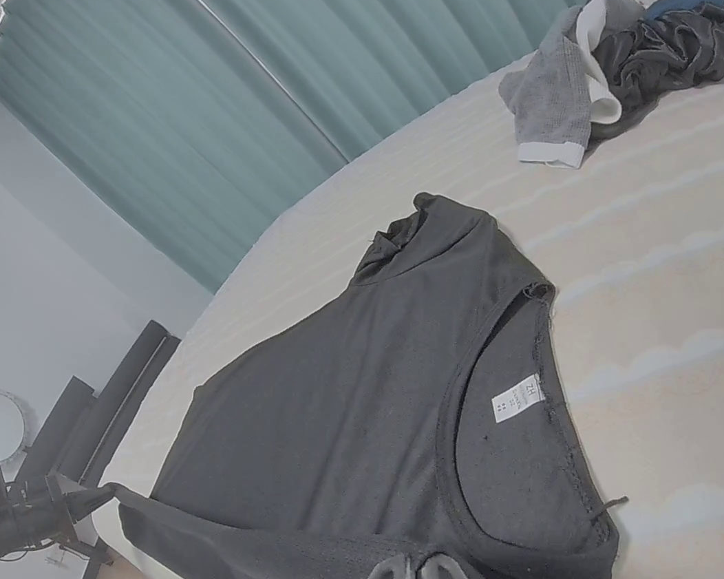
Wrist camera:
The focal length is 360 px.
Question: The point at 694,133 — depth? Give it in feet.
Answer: 0.8 feet

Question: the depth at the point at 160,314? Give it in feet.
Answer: 8.2 feet

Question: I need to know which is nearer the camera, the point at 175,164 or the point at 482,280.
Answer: the point at 482,280

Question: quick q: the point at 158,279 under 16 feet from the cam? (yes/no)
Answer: yes

